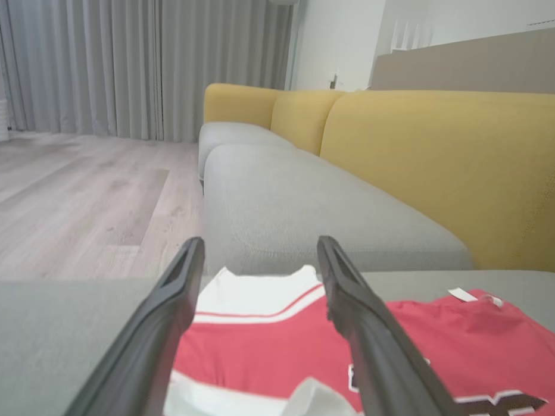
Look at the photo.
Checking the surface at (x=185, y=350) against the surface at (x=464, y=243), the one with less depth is the surface at (x=185, y=350).
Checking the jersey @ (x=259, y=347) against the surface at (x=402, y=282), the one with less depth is the jersey @ (x=259, y=347).
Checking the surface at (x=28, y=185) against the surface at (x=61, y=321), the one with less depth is the surface at (x=61, y=321).
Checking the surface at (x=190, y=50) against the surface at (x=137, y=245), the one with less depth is the surface at (x=137, y=245).
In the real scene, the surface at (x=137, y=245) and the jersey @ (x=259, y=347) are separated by 100.8 cm, point to point.
